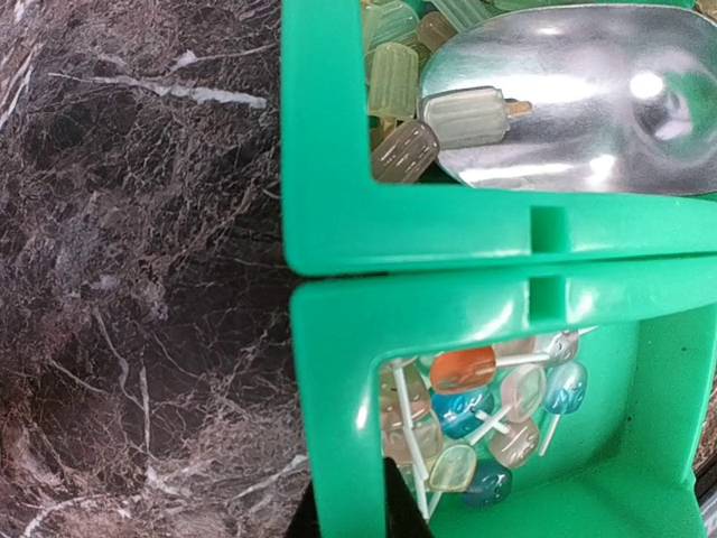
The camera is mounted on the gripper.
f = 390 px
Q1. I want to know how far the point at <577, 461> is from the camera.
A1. around 5.8 inches

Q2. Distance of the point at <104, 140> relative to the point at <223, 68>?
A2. around 2.4 inches

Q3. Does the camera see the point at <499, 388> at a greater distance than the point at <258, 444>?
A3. no

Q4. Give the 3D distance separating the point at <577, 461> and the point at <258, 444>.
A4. around 6.0 inches

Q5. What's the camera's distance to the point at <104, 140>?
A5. around 5.3 inches

